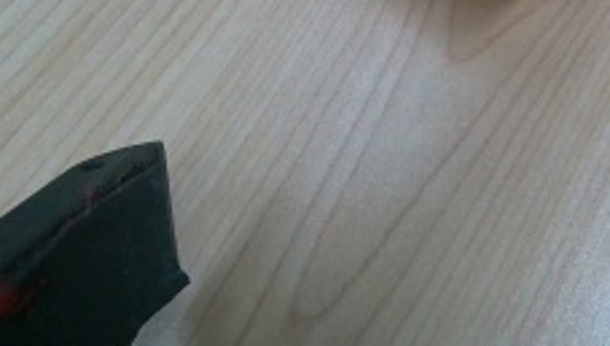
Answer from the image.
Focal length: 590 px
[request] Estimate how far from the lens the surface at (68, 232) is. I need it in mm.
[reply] ~71 mm
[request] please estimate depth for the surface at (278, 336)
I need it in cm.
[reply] ~10.0 cm
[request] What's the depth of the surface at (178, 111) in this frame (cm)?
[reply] ~12.4 cm
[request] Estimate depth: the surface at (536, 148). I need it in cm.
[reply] ~10.3 cm
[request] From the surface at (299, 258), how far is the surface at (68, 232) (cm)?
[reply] ~4.3 cm
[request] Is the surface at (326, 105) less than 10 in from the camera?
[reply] yes
